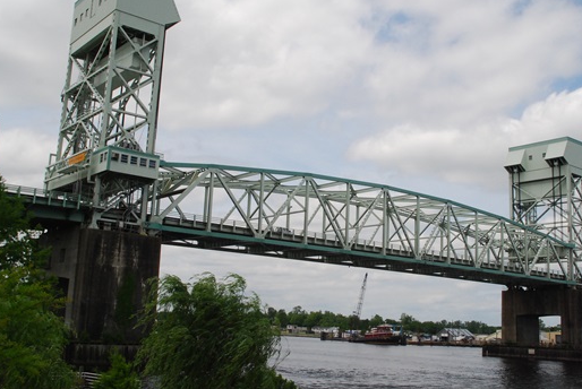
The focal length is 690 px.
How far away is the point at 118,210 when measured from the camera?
71904 millimetres

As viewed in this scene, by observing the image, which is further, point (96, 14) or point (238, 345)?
point (96, 14)

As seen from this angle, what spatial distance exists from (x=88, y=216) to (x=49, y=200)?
4.26m

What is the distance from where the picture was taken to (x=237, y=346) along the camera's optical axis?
24.8 m

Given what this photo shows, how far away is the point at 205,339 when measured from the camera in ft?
83.0

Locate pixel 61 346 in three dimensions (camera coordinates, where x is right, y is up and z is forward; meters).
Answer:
(-9.93, -6.60, 30.47)

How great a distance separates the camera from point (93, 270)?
2557 inches

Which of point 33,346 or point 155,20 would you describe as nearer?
point 33,346

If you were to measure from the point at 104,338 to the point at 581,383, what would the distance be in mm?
52240

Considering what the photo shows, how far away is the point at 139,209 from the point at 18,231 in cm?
1759

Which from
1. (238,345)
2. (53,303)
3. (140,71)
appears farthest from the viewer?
(140,71)

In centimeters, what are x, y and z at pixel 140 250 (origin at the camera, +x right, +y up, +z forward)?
(-1468, -548, 6844)

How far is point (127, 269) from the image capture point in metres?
66.9

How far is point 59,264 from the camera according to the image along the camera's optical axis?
227 feet

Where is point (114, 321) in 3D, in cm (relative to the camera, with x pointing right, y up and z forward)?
(-1611, -1166, 6417)

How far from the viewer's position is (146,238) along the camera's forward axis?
2728 inches

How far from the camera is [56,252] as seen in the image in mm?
70836

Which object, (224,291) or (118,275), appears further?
(118,275)

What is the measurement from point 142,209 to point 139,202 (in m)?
1.46

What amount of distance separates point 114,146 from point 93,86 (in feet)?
38.9

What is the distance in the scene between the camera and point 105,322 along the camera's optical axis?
63.8 m

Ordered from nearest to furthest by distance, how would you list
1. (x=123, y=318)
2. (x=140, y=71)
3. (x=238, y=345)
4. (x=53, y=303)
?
(x=238, y=345) → (x=53, y=303) → (x=123, y=318) → (x=140, y=71)

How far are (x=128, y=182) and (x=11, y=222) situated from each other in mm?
18712
